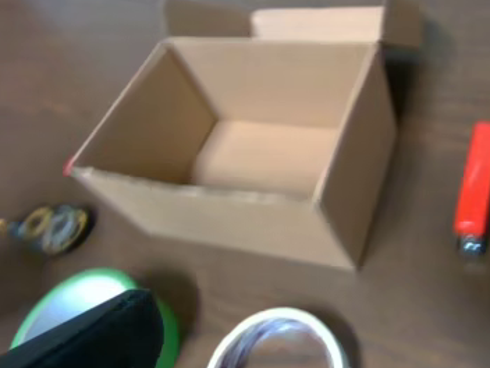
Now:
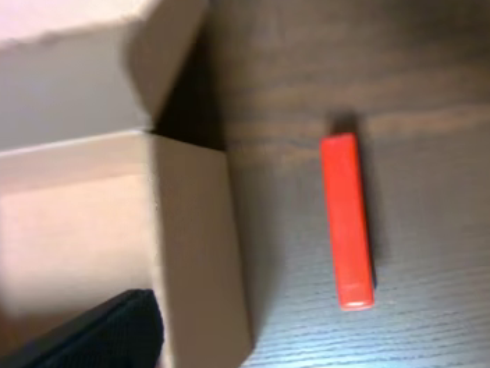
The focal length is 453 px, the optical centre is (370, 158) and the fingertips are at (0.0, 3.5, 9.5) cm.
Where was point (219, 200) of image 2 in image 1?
[384, 144]
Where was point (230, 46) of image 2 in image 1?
[425, 75]
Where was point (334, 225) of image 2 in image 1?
[468, 175]
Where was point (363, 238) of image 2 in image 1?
[488, 195]
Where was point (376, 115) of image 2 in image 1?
out of view
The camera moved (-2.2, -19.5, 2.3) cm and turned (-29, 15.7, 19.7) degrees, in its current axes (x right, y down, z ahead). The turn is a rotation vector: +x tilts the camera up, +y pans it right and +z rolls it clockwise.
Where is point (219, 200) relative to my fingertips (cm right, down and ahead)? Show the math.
In image 1: (384, 144)
Lens distortion: small
With the camera's turn undone = (384, 144) rotated by (29, -15.7, -19.7) degrees = (197, -94)
Disparity in y = -94 - 200 = -294 px
Pixels from centre = -94 - 158 = -252 px
Depth = (focal length * move down - pixels from centre * move ahead) / disparity = (453 * (-19.5) - (-252) * 2.3) / (-294) = (-8833.5 - (-579.6)) / (-294) = -8253.9 / (-294) = 28.1 cm
Right of the camera = (x - centre x) * depth / focal length = (219 - 370) * 28.1 / 453 = -9.4 cm
Down from the camera = (y - centre y) * depth / focal length = (200 - 158) * 28.1 / 453 = 2.6 cm
From the fingertips = (right, down, depth) - fingertips = (-9.4, 2.6, 28.1) - (0.0, 3.5, 9.5) = (-9.4, -0.9, 18.6) cm
Would the fingertips close on that exact spot? no
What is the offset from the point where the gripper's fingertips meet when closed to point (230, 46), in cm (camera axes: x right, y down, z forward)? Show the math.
In image 1: (425, 75)
Lens distortion: small
With the camera's turn undone = (425, 75) rotated by (29, -15.7, -19.7) degrees = (208, -209)
Disparity in y = -209 - 46 = -255 px
Pixels from centre = -209 - 158 = -367 px
Depth = (focal length * move down - pixels from centre * move ahead) / disparity = (453 * (-19.5) - (-367) * 2.3) / (-255) = (-8833.5 - (-844.1)) / (-255) = -7989.4 / (-255) = 31.3 cm
Right of the camera = (x - centre x) * depth / focal length = (230 - 370) * 31.3 / 453 = -9.7 cm
Down from the camera = (y - centre y) * depth / focal length = (46 - 158) * 31.3 / 453 = -7.7 cm
From the fingertips = (right, down, depth) - fingertips = (-9.7, -7.7, 31.3) - (0.0, 3.5, 9.5) = (-9.7, -11.2, 21.8) cm
Would the fingertips close on that exact spot? no
